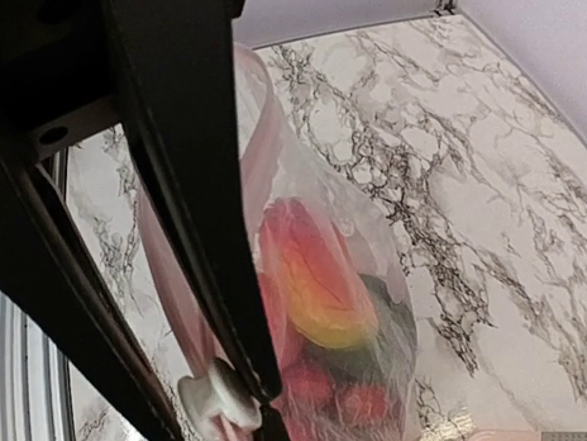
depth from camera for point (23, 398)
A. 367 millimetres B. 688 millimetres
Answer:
A
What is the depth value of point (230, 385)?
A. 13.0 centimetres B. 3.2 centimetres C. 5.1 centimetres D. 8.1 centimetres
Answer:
D
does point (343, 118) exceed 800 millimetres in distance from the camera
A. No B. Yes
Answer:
A
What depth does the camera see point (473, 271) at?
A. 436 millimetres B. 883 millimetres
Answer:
A
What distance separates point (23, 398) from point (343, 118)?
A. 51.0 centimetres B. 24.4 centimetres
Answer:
A
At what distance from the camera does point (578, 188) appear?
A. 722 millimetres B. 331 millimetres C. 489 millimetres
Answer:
C
